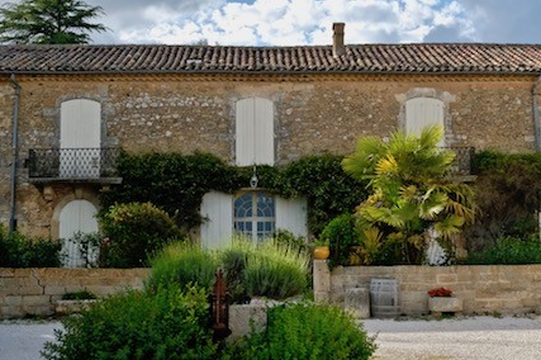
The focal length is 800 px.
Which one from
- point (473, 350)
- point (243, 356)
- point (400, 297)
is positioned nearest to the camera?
point (243, 356)

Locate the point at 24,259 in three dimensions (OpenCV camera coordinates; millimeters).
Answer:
(-4265, 1373, 13997)

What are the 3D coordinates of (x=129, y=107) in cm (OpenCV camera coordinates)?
(-338, -175, 1925)

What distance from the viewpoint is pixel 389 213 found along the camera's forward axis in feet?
44.9

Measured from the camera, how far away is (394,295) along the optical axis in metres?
13.0

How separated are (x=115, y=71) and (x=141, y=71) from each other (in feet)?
1.94

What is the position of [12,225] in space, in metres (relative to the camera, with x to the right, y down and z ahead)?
(-6.07, 1.05, 18.94)

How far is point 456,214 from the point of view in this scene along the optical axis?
44.8ft

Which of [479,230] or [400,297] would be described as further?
[479,230]

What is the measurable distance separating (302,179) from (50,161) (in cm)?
598

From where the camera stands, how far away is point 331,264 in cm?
1353

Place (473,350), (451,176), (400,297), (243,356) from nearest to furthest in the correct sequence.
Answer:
(243,356) → (473,350) → (400,297) → (451,176)

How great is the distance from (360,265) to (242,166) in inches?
245

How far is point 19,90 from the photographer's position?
1929cm

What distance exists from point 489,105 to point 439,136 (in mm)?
5842

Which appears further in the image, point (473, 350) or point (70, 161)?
point (70, 161)

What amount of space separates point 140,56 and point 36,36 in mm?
11096

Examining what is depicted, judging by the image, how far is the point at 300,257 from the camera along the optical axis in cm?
1026

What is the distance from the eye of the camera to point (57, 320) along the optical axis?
13306 millimetres

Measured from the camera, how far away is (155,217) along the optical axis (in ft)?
48.7

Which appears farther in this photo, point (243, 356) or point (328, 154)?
point (328, 154)

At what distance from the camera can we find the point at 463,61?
19737 millimetres

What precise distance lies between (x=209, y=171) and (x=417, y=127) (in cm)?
512
